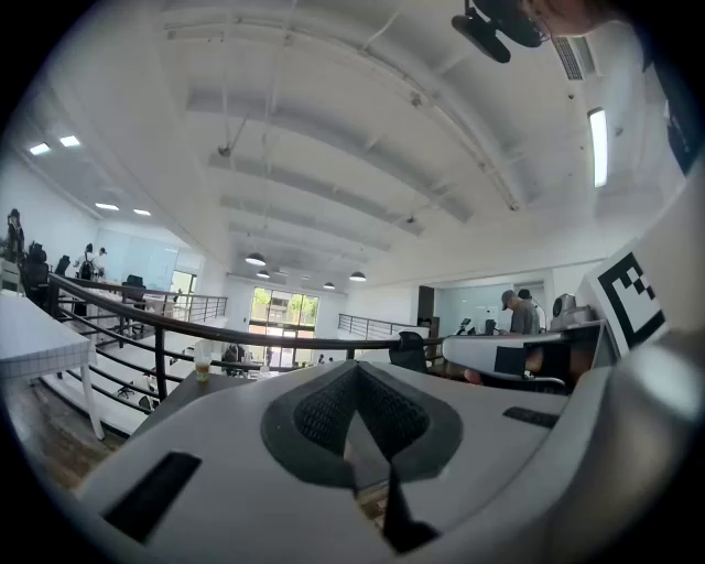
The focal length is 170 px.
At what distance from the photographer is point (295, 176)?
318.0 cm

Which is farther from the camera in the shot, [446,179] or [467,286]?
[467,286]

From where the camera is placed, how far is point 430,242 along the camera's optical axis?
180.90 inches

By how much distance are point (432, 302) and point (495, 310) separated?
210.7cm

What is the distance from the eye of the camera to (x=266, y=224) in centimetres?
471.0

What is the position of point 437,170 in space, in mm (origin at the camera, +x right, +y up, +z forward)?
(1481, 2009, 2516)

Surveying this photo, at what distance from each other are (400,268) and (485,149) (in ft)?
13.371

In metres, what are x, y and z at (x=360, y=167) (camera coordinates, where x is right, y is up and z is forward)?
(0.093, 2.151, 2.816)

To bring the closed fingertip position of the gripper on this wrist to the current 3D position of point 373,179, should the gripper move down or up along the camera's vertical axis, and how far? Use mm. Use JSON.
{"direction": "up", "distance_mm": 2131}

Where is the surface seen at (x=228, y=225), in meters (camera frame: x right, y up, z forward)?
(-4.479, 1.969, 4.889)

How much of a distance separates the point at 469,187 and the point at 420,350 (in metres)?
3.258

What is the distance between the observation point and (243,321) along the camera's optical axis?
6.168 meters

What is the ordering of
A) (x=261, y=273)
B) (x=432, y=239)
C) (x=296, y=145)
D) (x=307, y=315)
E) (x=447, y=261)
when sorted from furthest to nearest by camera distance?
(x=307, y=315) > (x=261, y=273) > (x=432, y=239) > (x=447, y=261) > (x=296, y=145)

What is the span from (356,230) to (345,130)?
10.932ft

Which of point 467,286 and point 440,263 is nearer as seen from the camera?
point 440,263

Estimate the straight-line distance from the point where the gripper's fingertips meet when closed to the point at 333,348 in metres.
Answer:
1.218

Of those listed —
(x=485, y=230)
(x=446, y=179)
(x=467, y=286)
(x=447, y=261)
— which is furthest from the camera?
(x=467, y=286)

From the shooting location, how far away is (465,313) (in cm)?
494.1

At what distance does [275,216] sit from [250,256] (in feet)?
4.542

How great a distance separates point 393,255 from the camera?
582.5 cm

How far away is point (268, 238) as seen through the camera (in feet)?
17.585

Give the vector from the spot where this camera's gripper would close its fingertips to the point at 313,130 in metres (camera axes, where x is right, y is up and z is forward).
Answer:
(-0.610, 2.194, 1.744)

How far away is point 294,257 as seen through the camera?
6744 mm

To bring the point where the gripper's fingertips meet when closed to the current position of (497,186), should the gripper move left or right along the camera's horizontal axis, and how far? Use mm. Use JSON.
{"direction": "right", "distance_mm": 2450}

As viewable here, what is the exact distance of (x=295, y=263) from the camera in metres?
7.116

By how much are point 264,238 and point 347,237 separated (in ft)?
9.792

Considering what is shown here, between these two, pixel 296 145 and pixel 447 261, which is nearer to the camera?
pixel 296 145
